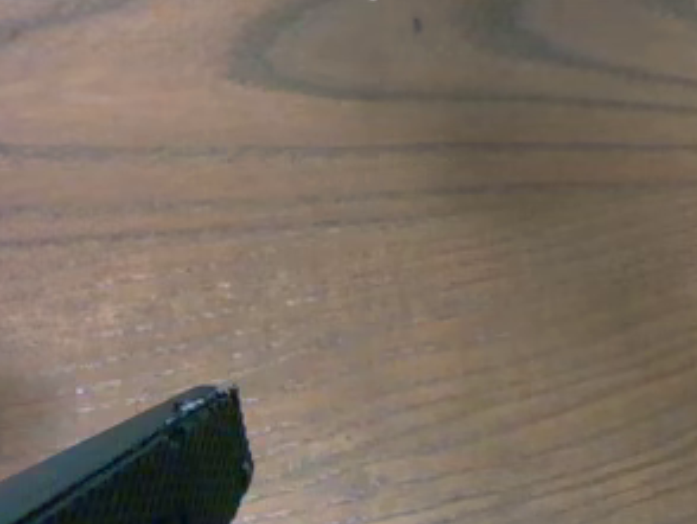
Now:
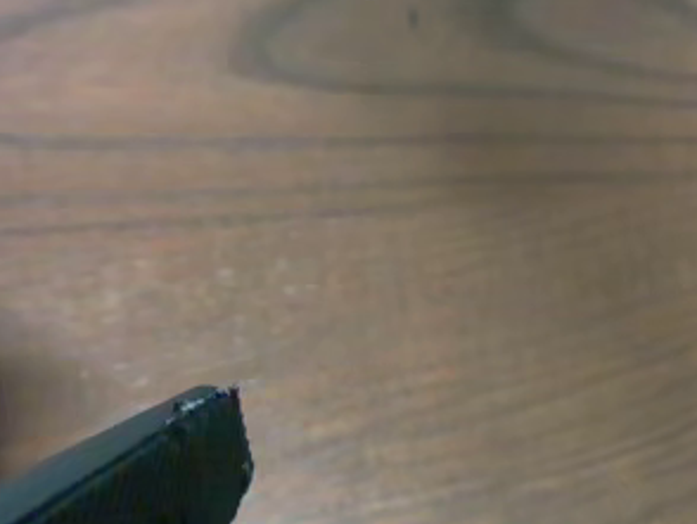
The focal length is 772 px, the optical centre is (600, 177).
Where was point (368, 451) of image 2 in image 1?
[371, 469]
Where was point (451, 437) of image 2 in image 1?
[456, 454]
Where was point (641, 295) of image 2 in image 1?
[650, 306]
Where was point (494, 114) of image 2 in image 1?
[499, 122]
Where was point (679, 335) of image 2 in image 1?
[689, 348]
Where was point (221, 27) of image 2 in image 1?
[220, 32]
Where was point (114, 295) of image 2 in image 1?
[110, 308]
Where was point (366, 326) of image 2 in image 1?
[368, 339]
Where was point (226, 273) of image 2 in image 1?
[225, 286]
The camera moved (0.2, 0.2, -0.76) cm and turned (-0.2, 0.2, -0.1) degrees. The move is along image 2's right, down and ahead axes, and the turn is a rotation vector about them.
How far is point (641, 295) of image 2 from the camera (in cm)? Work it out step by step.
Match in image 1: (650, 306)
Lens distortion: small
With the camera's turn undone = (650, 306) rotated by (0.2, -0.2, 0.1) degrees = (647, 303)
Shift in y = 303 - 295 = 8 px, too small to triangulate
Depth ≈ 30.4 cm
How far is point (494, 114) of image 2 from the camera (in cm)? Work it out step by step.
Match in image 1: (499, 122)
Lens distortion: small
With the camera's turn undone = (499, 122) rotated by (0.2, -0.2, 0.1) degrees = (496, 119)
Shift in y = 119 - 114 = 5 px, too small to triangulate
Depth ≈ 30.9 cm
